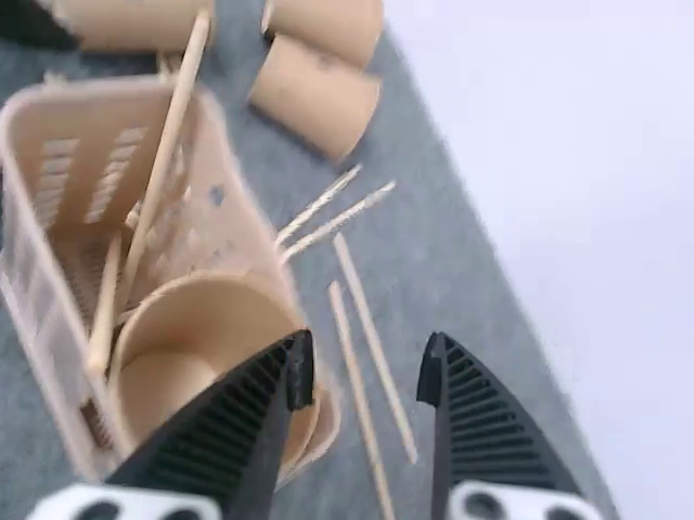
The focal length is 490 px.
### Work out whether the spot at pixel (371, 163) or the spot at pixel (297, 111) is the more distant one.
That would be the spot at pixel (371, 163).

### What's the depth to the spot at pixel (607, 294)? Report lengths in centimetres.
That's 48.3 cm.

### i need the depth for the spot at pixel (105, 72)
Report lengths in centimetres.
Somewhere near 35.9 cm.

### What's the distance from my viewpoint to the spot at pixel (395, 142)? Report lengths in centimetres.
Roughly 52.9 cm.

